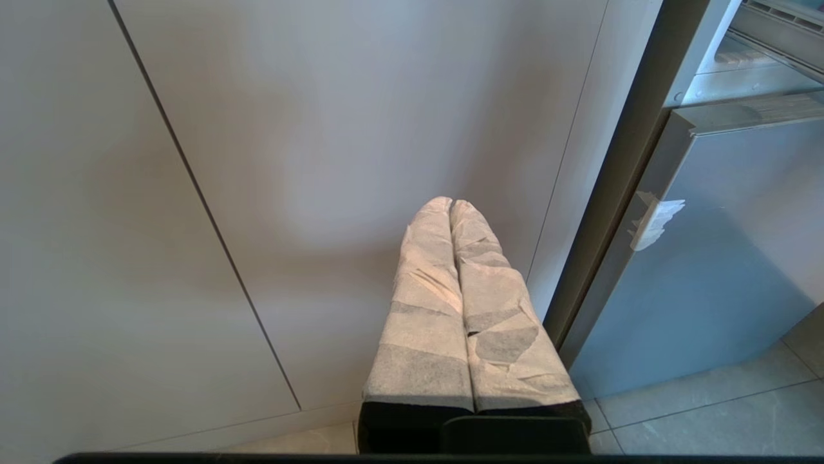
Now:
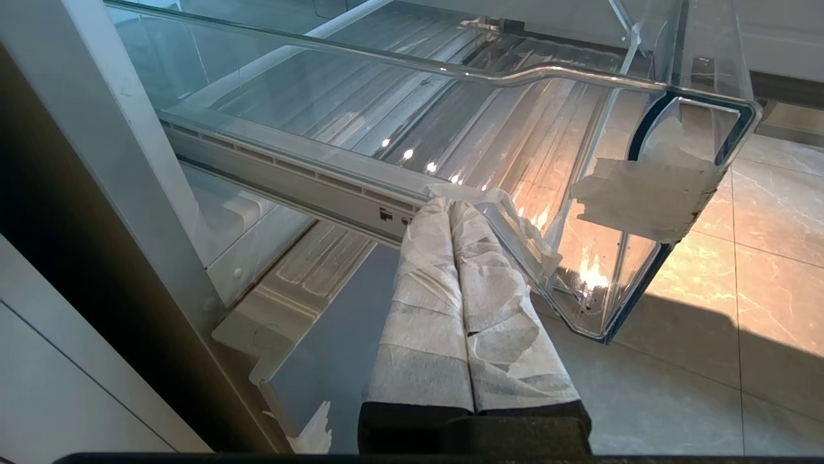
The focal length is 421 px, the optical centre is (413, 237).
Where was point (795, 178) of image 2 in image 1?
out of view
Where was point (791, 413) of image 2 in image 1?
out of view
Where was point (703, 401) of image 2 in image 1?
[782, 408]
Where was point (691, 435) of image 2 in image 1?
[764, 436]
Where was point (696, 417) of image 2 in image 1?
[772, 421]
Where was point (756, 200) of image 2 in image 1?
out of view
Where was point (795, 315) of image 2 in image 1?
out of view
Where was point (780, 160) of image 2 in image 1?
out of view
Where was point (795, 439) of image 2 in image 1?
out of view
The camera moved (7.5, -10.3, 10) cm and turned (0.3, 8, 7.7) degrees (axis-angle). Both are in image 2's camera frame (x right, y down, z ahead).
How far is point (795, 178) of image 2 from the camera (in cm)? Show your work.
Match in image 1: out of view, so can't triangulate
Depth ≈ 163.6 cm
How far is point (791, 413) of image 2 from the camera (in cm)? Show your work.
Match in image 1: out of view, so can't triangulate
Depth ≈ 103.1 cm
